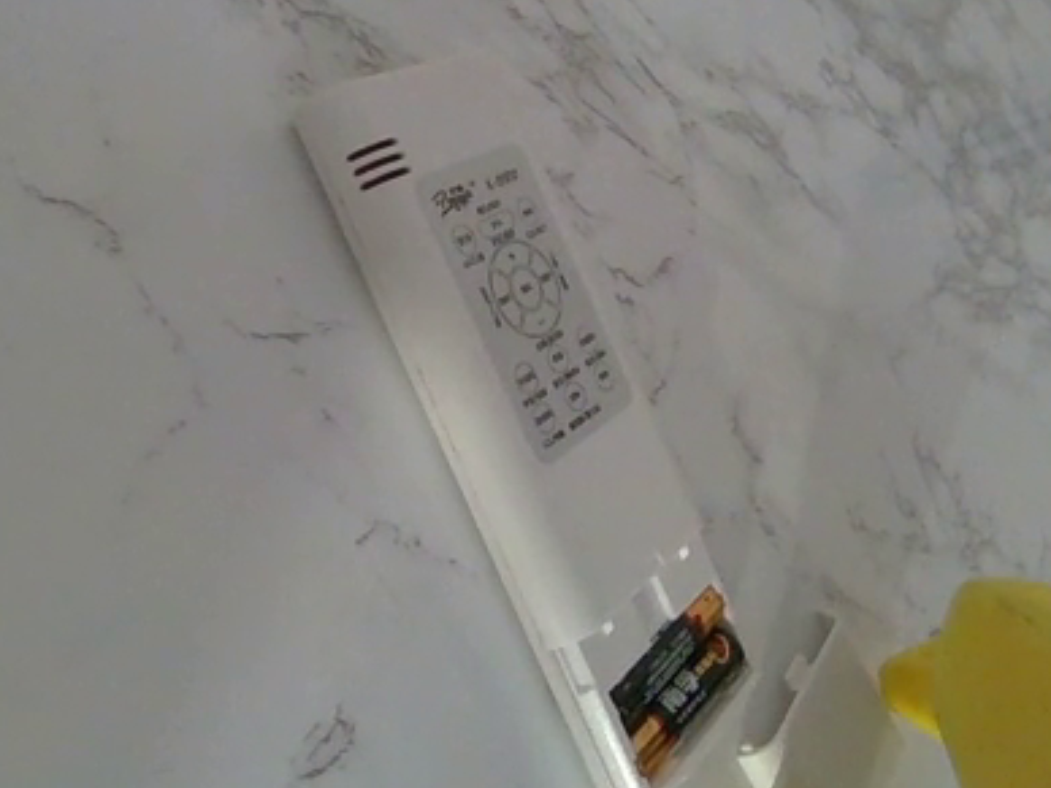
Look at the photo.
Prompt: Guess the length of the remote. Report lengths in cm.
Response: about 15.2 cm

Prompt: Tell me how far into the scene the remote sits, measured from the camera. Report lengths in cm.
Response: about 20.1 cm

